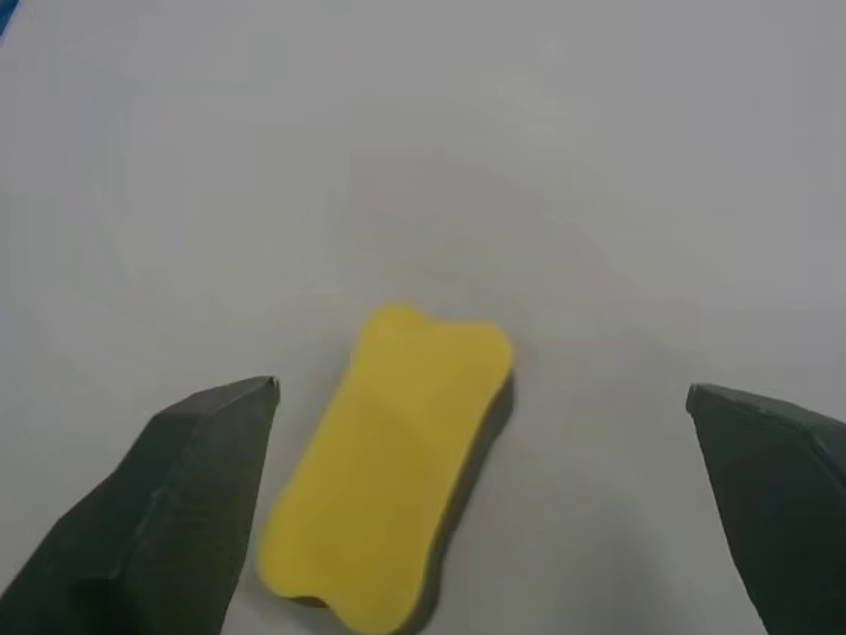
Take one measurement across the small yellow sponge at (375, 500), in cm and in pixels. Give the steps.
True span ~ 6.3 cm
Edges: (332, 611), (445, 321)
Apparent span = sqrt((445 - 332)**2 + (611 - 321)**2) = 311 px
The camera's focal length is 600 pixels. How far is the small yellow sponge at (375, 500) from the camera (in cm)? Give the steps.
Depth = focal length * true span / apparent span = 600 * 6.3 / 311 = 12.2 cm
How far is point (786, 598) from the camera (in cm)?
7.2
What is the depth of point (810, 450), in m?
0.07
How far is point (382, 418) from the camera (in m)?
0.12
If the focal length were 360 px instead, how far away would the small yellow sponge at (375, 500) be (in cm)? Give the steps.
Depth = focal length * true span / apparent span = 360 * 6.3 / 311 = 7.3 cm
